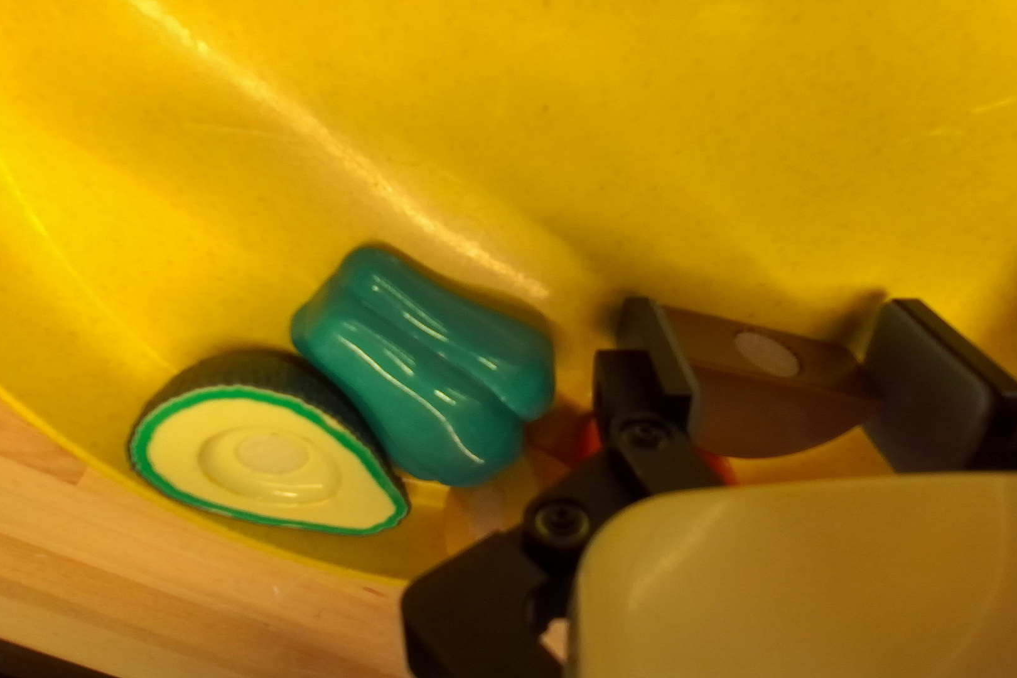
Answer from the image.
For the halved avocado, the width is 5.0 cm.
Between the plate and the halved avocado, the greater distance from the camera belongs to the halved avocado.
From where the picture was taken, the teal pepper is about 13.9 cm away.
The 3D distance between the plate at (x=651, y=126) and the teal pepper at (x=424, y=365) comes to 6.5 cm.
